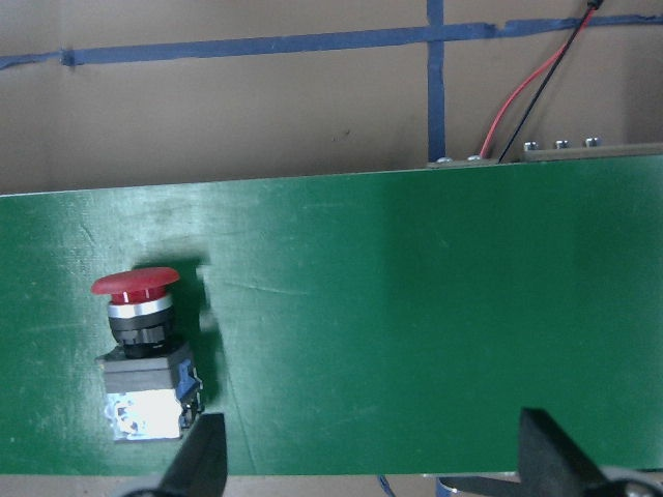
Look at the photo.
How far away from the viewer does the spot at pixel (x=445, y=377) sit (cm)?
~23.8 centimetres
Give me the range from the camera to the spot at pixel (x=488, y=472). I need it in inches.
~9.3 inches
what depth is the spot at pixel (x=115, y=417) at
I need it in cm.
~23.1 centimetres
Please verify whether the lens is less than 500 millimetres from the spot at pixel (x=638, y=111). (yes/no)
yes
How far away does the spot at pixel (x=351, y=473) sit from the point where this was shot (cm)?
~24.2 centimetres
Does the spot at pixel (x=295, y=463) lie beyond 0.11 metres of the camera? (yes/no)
yes
